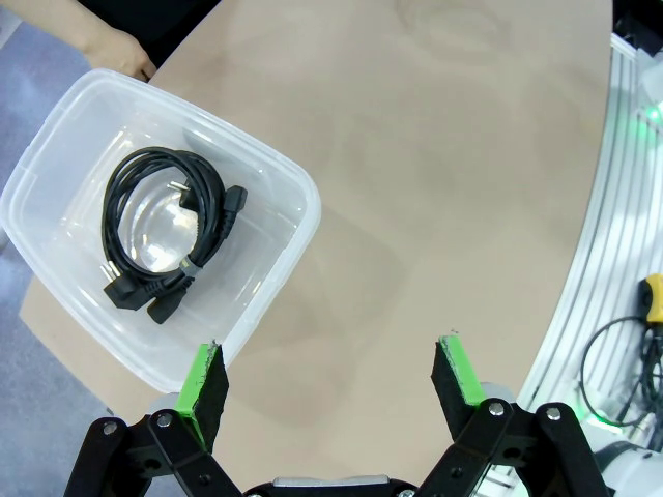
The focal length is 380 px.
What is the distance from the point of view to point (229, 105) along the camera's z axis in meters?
0.434

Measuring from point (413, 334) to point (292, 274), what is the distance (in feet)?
0.458

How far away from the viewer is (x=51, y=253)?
33.3cm

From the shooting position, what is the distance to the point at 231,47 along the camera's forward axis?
45.5cm

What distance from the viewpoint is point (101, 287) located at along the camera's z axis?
0.362m

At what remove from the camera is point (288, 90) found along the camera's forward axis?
0.435 m

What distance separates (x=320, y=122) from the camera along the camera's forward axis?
0.423 metres

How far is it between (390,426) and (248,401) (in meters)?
0.148

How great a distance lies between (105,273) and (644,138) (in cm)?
97.9

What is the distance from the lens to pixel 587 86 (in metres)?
0.427

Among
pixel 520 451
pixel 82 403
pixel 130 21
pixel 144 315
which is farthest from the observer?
pixel 82 403

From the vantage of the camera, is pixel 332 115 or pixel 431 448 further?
pixel 332 115

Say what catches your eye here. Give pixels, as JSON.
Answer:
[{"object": "clear bin", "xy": [62, 207]}]

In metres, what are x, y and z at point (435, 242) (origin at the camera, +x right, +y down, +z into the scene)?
(0.111, -0.013, 0.389)

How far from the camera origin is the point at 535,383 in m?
0.490

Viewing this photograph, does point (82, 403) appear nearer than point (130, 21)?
No

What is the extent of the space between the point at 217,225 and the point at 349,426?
0.239 meters

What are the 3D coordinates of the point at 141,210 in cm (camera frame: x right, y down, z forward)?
(-22.3, -5.2, 40.3)
